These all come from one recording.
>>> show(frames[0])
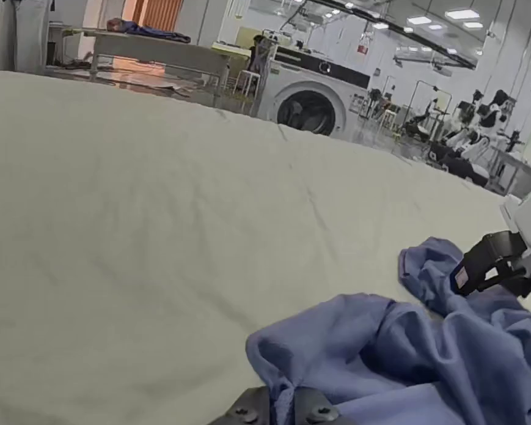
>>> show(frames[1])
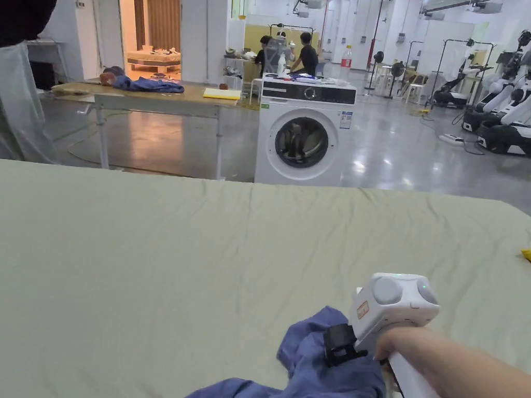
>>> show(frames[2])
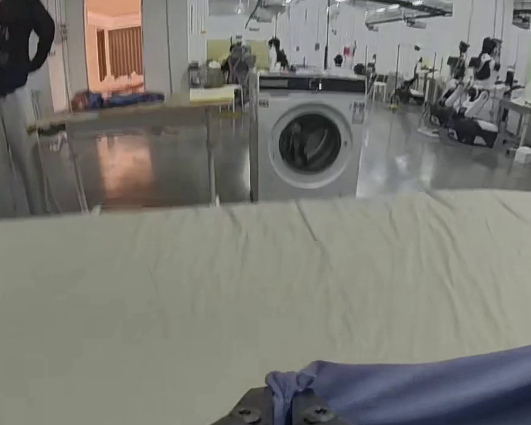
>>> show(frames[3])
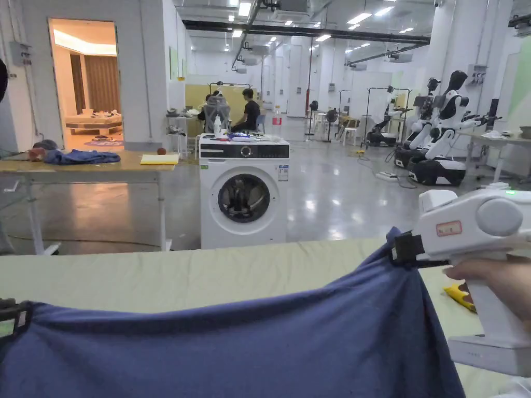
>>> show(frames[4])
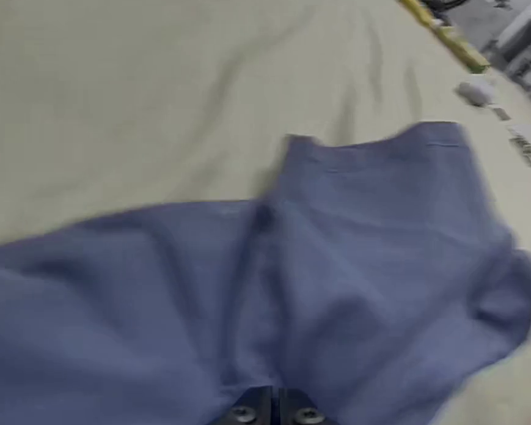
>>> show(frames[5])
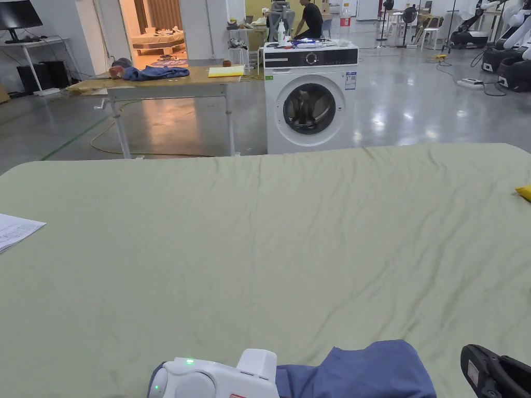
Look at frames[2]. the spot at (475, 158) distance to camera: 3.788m
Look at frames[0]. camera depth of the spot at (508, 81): 5.709m
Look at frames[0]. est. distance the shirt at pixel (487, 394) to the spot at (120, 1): 7.376m
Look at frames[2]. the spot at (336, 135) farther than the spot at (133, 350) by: 1.452m
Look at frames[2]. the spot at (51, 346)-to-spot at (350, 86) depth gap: 1.325m
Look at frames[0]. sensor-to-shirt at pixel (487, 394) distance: 0.141m
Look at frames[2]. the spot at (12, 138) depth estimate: 1.510m
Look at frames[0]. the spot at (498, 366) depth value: 0.145m
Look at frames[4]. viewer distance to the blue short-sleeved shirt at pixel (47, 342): 0.094m
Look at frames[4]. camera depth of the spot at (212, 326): 0.099m
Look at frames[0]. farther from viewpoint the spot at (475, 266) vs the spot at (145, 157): the spot at (145, 157)
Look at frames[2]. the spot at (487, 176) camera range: 3.160m
